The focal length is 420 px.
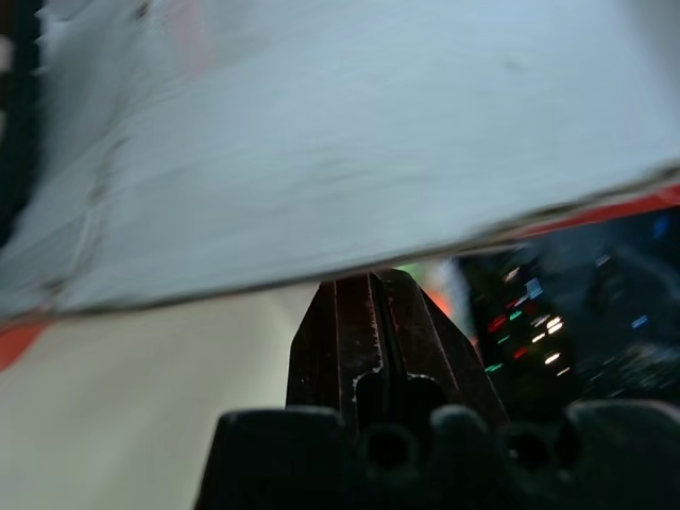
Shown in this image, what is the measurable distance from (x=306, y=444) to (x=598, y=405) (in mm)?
37

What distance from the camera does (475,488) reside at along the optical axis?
4.7cm

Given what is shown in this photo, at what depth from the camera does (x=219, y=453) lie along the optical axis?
0.169ft

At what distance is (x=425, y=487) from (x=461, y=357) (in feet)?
0.076

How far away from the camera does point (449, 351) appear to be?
67 millimetres

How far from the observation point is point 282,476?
0.160ft

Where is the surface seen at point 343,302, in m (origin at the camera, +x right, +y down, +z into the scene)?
(0.002, 0.008, 0.073)

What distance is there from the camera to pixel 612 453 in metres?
0.047

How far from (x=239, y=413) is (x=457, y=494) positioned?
2.8cm

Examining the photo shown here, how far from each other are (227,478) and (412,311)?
3.9cm

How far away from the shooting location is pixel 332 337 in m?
0.068

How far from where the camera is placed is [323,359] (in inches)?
2.56

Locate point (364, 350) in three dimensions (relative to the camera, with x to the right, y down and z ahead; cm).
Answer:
(0.5, 1.5, 6.5)

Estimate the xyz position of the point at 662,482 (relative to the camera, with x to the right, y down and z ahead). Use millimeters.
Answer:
(35, 24, 44)

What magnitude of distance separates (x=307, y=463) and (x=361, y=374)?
0.050ft

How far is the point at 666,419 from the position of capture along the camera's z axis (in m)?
0.050

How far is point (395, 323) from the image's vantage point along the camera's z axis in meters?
0.070

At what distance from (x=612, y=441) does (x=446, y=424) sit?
0.019 metres
